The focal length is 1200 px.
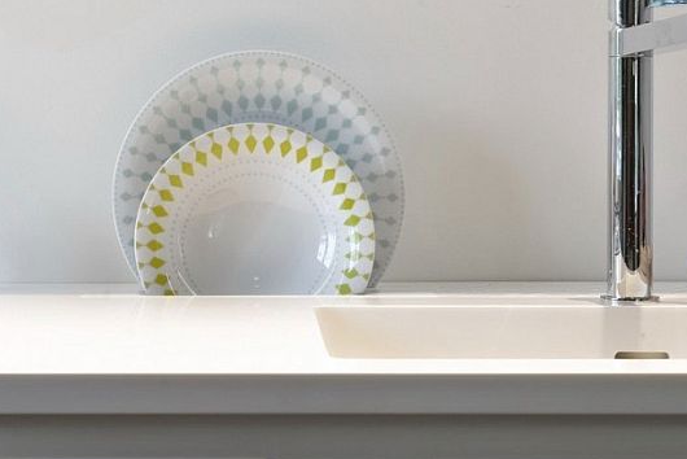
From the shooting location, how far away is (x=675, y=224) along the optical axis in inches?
52.4

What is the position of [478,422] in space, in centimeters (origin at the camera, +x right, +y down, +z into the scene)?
(8, 11, 69)

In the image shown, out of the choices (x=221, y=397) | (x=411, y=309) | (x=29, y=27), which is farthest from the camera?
(x=29, y=27)

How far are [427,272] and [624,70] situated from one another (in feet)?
1.03

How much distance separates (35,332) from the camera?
33.5 inches

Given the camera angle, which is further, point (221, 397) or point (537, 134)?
point (537, 134)

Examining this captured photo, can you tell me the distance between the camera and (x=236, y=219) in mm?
1189

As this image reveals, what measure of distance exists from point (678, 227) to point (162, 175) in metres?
0.57

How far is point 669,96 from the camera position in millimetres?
1317

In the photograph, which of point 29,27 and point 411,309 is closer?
point 411,309

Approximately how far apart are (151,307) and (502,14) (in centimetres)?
52

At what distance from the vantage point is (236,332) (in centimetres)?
86

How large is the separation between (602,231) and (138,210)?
50 cm

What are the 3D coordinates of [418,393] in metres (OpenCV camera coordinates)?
(0.04, 0.09, 0.68)

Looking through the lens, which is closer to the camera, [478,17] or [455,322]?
[455,322]

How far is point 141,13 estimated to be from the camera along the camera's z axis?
1.27 metres

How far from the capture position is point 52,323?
0.91 m

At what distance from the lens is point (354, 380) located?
0.68 m

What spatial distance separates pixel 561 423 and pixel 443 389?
7 cm

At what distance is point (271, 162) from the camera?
1.19 meters

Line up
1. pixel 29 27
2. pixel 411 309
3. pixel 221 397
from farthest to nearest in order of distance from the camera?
1. pixel 29 27
2. pixel 411 309
3. pixel 221 397

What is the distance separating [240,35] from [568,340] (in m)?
0.48

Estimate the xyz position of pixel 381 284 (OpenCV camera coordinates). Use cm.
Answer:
(4, 6, 129)
